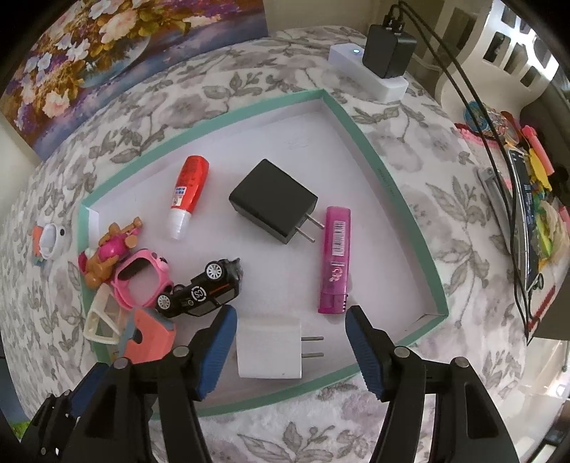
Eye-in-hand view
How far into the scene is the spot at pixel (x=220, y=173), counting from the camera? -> I'd estimate 182 mm.
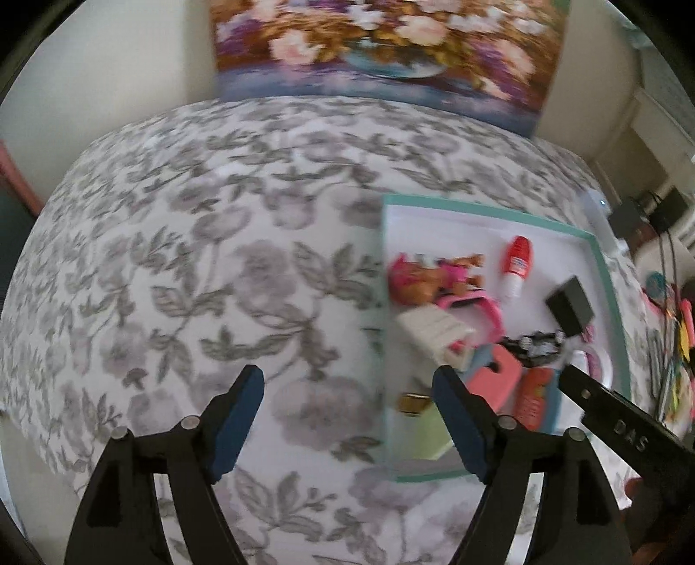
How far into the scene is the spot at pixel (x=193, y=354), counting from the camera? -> I'd estimate 196 mm.
